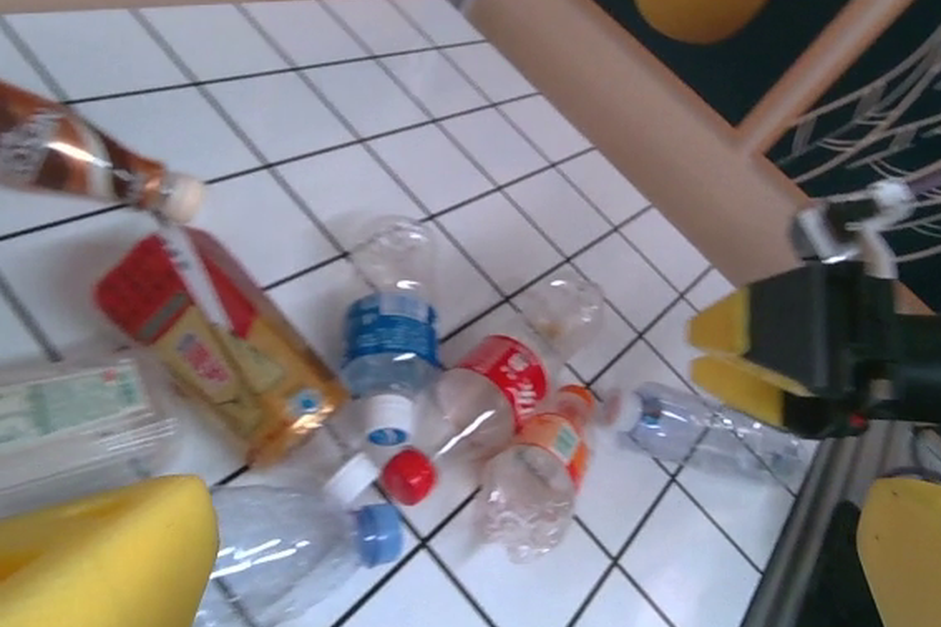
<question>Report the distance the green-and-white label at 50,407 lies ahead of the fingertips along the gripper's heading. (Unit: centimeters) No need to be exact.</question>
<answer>Still 17 centimeters.</answer>
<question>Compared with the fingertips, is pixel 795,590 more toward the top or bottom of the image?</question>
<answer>Pixel 795,590 is closer to the bottom edge than the fingertips.</answer>
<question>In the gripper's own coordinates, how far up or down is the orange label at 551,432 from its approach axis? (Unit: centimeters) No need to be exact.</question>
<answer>In the tool frame, the vertical correction needed to align with the orange label at 551,432 is 21 centimeters down.</answer>
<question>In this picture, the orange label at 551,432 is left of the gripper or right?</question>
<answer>The orange label at 551,432? right.</answer>
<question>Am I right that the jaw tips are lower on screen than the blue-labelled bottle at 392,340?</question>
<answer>Yes.</answer>
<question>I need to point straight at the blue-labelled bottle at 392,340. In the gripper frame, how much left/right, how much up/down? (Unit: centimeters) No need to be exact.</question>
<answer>The in-plane displacement from the gripper axis to the blue-labelled bottle at 392,340 amounts to 9 centimeters left and 15 centimeters down.</answer>
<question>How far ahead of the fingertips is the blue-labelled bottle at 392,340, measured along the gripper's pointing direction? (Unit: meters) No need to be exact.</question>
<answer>Something like 0.28 meters.</answer>
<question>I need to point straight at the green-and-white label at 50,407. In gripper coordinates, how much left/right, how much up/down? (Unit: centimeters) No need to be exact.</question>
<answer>To line the gripper up with the green-and-white label at 50,407 in its own frame, it should move 22 centimeters left and 11 centimeters down.</answer>
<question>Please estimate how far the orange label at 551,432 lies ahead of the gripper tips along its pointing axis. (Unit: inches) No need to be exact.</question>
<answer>10 inches from the fingertips.</answer>
